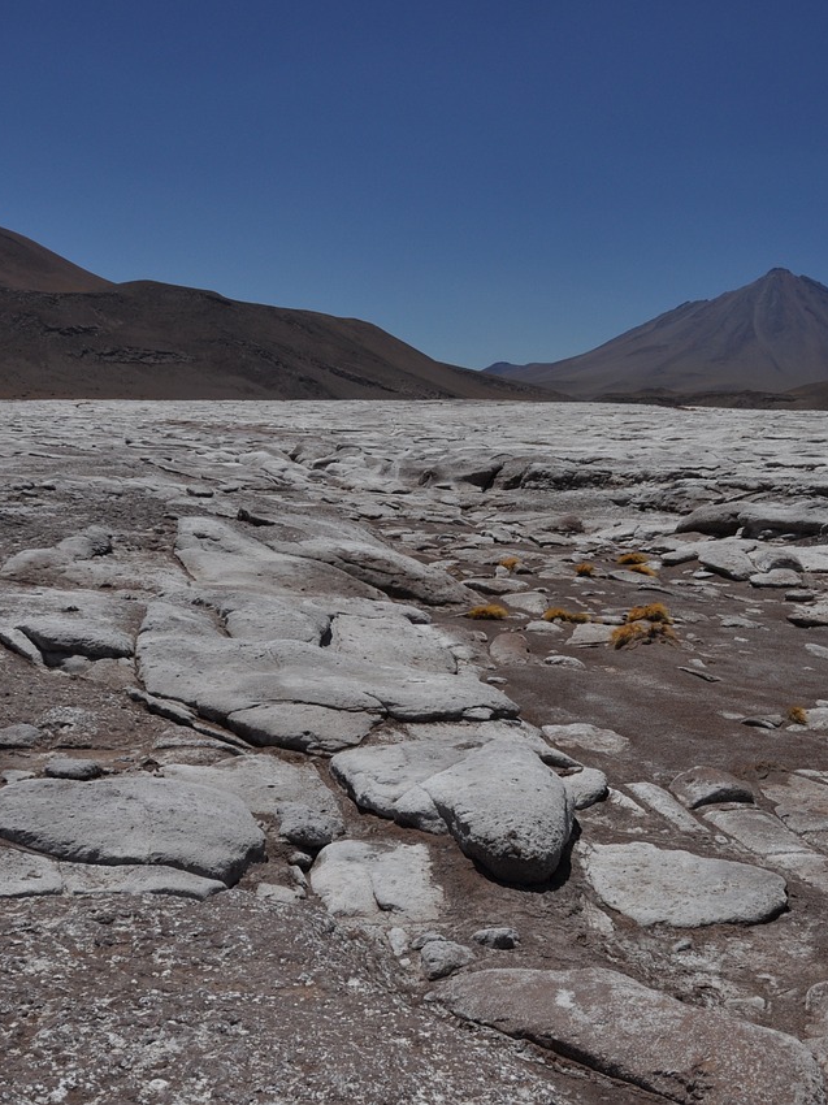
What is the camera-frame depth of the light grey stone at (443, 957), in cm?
295.3
